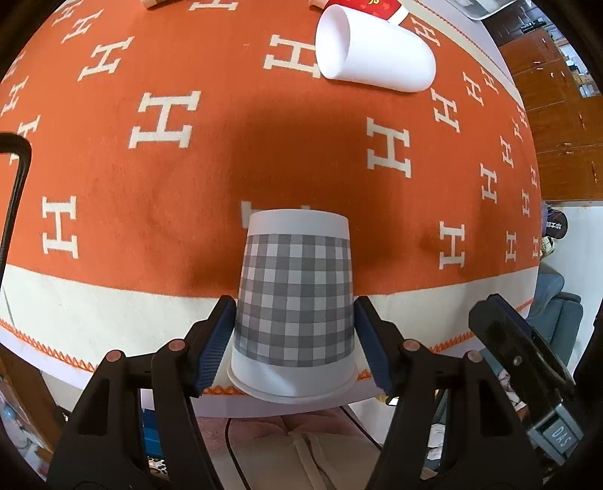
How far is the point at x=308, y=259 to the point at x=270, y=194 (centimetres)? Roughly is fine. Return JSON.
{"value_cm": 7}
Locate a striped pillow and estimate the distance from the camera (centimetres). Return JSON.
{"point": null, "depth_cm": null}
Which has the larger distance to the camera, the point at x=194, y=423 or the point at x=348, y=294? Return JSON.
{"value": "point at x=348, y=294"}
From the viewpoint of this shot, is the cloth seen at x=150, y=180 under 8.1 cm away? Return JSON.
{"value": false}
